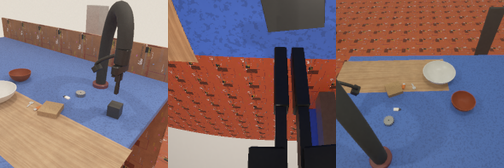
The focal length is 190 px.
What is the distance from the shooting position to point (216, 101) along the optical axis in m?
2.705

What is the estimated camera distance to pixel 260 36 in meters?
0.243

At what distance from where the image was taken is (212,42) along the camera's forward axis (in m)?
0.264

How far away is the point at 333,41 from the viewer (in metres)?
0.236

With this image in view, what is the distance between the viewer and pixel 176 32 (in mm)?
254

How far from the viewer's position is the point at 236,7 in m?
0.207
